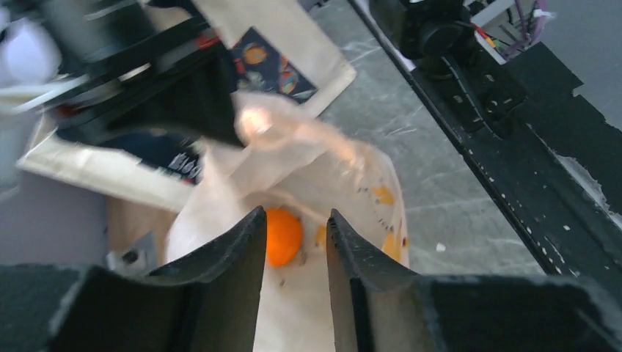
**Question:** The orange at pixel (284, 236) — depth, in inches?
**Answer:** I'd estimate 17 inches.

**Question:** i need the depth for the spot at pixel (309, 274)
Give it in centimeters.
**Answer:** Somewhere near 43 centimeters.

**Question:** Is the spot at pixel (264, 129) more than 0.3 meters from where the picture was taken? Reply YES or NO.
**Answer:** NO

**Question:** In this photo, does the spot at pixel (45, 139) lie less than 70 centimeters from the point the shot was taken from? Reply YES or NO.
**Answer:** YES

